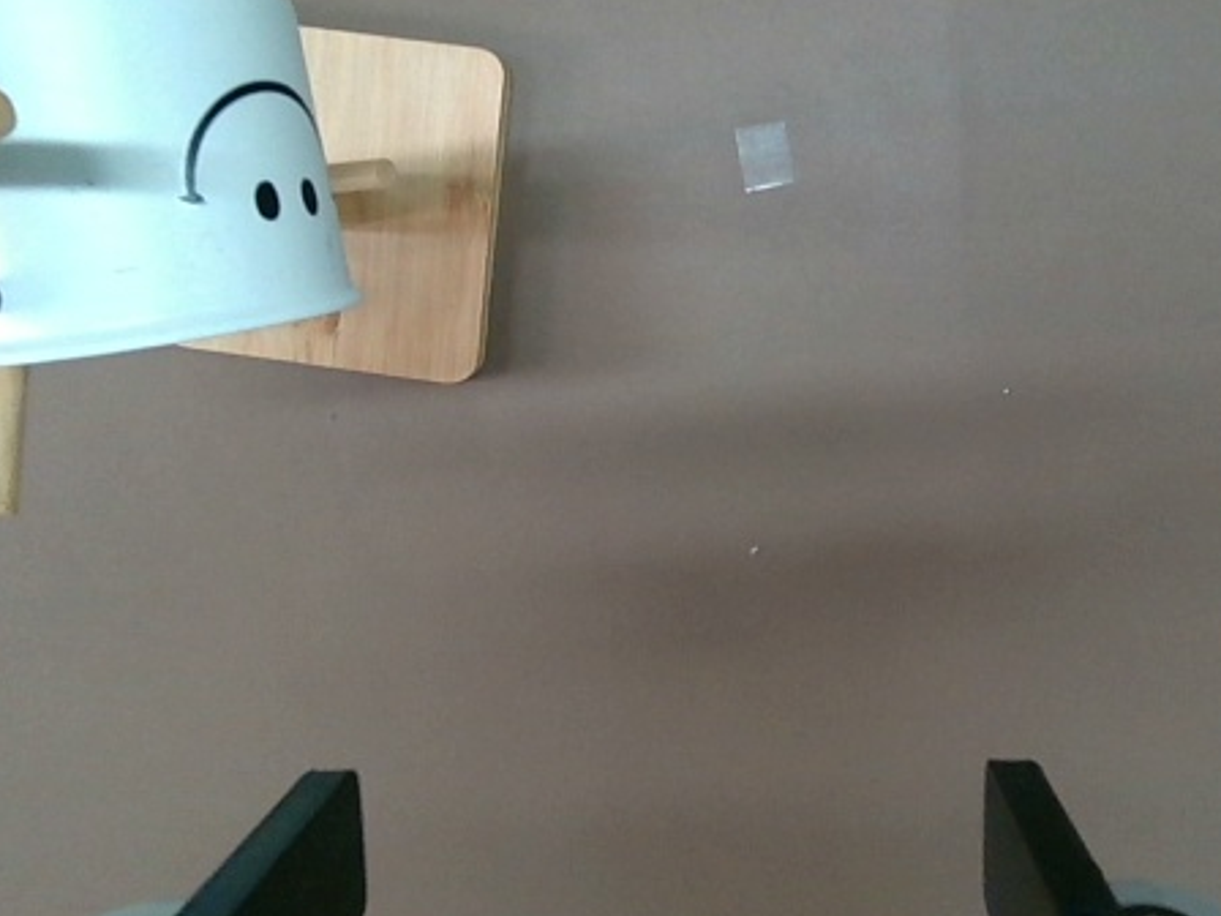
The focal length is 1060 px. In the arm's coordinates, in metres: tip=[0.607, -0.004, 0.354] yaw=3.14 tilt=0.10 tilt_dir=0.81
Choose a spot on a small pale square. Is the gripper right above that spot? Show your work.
Small pale square: pixel (761, 159)
Spot straight below the gripper: (775, 402)
Offset right in the image: about -0.004 m
Offset up in the image: about 0.118 m
Image right, in the arm's axes = (cos(yaw), sin(yaw)) = (cos(3.14), sin(3.14)) = (-1.000, 0.002)
Image up, in the arm's axes = (-sin(yaw), cos(yaw)) = (-0.002, -1.000)
Move = offset right * image right + offset up * image up = -0.004 * (-1.000, 0.002) + 0.118 * (-0.002, -1.000) = (0.004, -0.118) m
Target = tip + move = (0.607, -0.004) + (0.004, -0.118) = (0.611, -0.122) m
Distance to move = sqrt(0.004^2 + (-0.118)^2) = 0.118 m
Lined up (within 0.02 m)? 0.118 >= 0.02, so no
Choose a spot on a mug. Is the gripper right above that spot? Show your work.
Mug: pixel (129, 148)
Spot straight below the gripper: (775, 402)
Offset right in the image: about -0.129 m
Offset up in the image: about 0.107 m
Image right, in the arm's axes = (cos(yaw), sin(yaw)) = (cos(3.14), sin(3.14)) = (-1.000, 0.002)
Image up, in the arm's axes = (-sin(yaw), cos(yaw)) = (-0.002, -1.000)
Move = offset right * image right + offset up * image up = -0.129 * (-1.000, 0.002) + 0.107 * (-0.002, -1.000) = (0.129, -0.107) m
Target = tip + move = (0.607, -0.004) + (0.129, -0.107) = (0.736, -0.111) m
Distance to move = sqrt(0.129^2 + (-0.107)^2) = 0.168 m
Lined up (within 0.02 m)? 0.168 >= 0.02, so no
